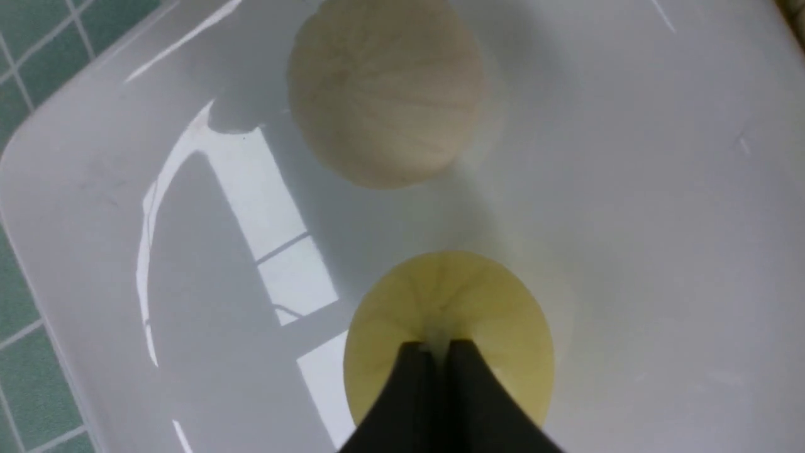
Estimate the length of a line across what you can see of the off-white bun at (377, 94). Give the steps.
Real size ≈ 4.9 cm
Endpoints: (289, 94), (482, 94)
Size in pixels = 482 − 289 = 193 px
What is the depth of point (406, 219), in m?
0.173
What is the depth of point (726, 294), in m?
0.144
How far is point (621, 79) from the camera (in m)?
0.148
